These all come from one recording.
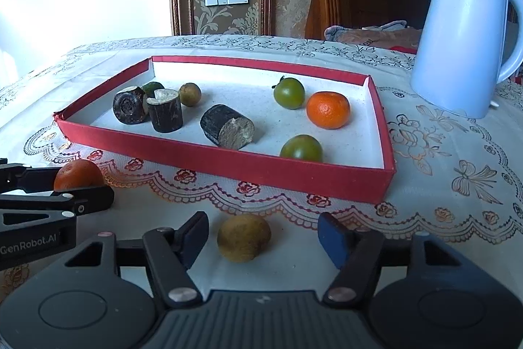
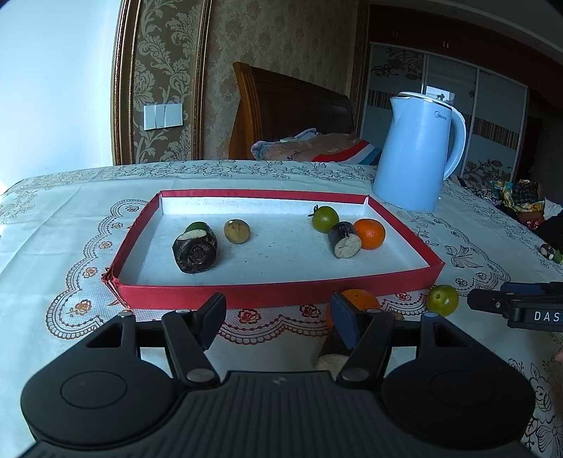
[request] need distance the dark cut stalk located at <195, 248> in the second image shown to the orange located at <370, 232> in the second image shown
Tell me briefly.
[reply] About 19.8 cm apart.
